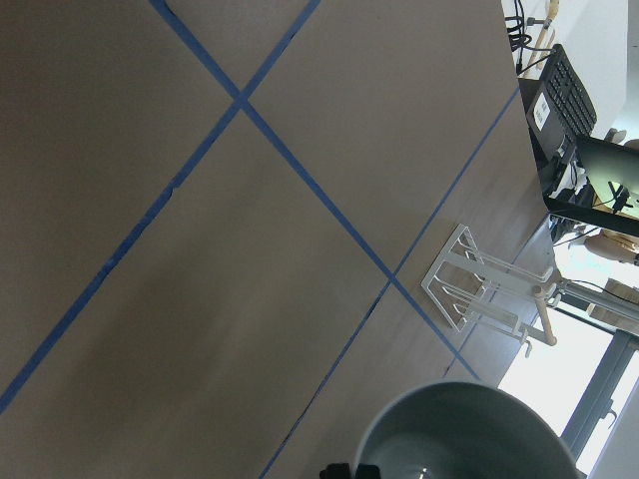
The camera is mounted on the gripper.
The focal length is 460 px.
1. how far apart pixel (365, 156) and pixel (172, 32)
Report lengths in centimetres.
~28.1 cm
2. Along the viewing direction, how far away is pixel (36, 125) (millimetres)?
~324 mm
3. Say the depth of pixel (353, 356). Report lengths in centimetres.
~72.4 cm
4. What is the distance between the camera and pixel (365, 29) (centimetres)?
~50.5 cm
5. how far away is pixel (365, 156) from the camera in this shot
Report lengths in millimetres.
~578 mm
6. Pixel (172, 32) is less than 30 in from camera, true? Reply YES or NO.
YES
